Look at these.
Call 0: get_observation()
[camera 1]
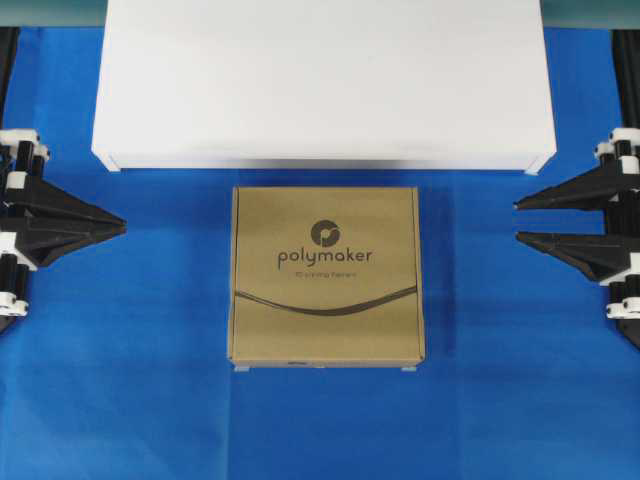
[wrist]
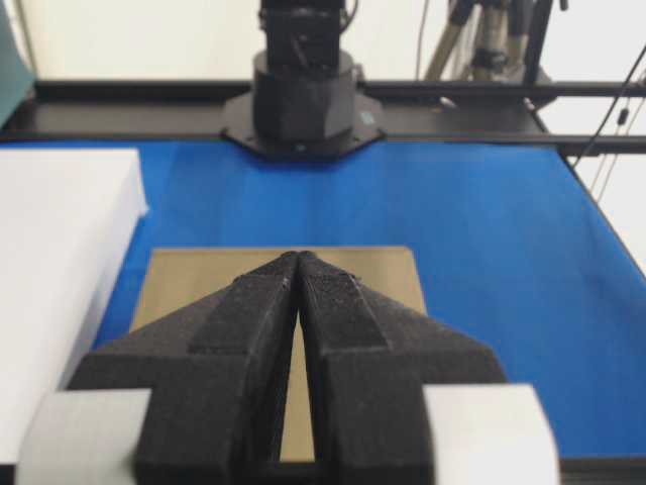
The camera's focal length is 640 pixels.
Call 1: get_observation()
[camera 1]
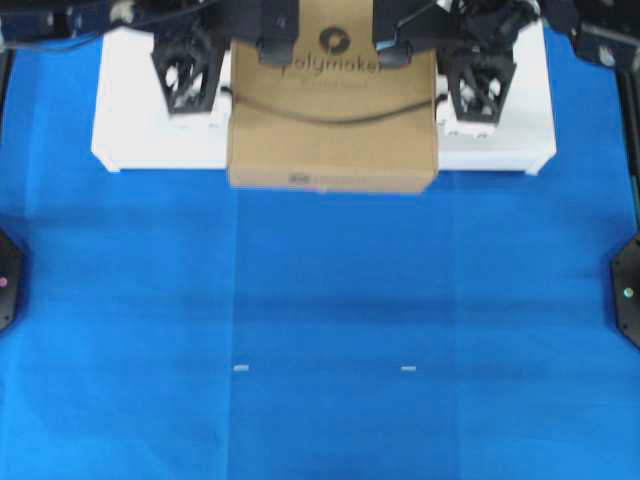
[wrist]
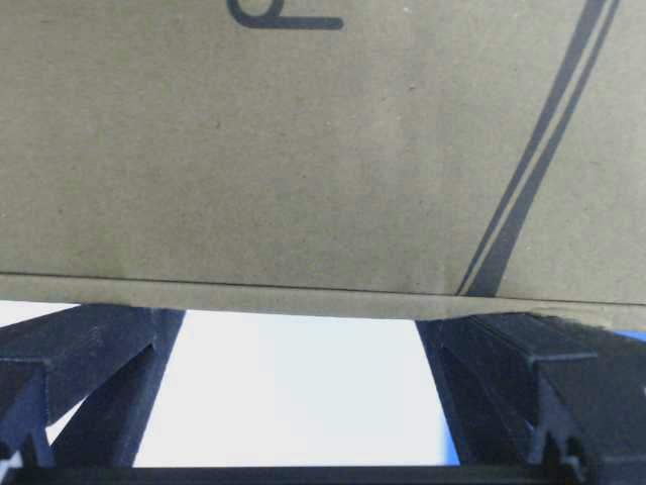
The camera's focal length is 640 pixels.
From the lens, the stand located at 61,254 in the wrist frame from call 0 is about 21 in away.
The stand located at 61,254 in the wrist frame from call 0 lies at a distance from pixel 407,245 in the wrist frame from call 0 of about 13 in.
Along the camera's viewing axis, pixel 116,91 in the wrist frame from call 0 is 38 in out.
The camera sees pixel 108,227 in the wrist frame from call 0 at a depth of 22 in.
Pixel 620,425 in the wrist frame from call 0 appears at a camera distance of 18 in.
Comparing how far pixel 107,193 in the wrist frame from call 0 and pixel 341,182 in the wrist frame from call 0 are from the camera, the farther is pixel 341,182 in the wrist frame from call 0.
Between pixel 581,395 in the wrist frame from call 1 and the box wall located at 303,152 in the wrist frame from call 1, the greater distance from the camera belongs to the box wall located at 303,152 in the wrist frame from call 1.
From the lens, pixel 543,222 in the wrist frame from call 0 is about 27 in away.
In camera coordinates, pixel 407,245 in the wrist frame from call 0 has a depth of 25 in.
